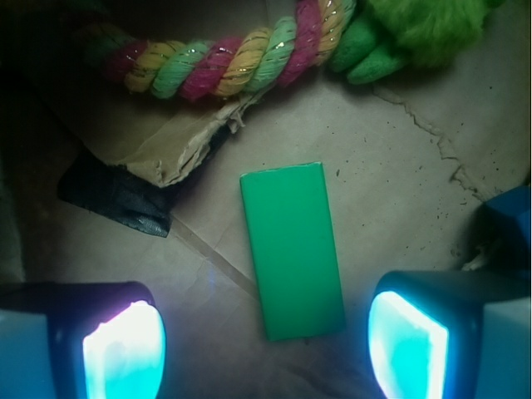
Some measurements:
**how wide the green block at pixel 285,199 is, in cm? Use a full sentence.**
The real width of the green block at pixel 285,199 is roughly 3.9 centimetres.

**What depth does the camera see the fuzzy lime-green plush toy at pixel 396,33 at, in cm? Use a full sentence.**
Relative to the camera, the fuzzy lime-green plush toy at pixel 396,33 sits at a depth of 11.0 centimetres.

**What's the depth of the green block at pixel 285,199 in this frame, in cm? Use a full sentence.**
The depth of the green block at pixel 285,199 is 12.9 centimetres.

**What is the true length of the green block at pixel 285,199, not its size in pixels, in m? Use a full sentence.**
The estimate for the length of the green block at pixel 285,199 is 0.081 metres.

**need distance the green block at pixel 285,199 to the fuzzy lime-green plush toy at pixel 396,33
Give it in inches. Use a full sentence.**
The 3D distance between the green block at pixel 285,199 and the fuzzy lime-green plush toy at pixel 396,33 comes to 3.4 inches.

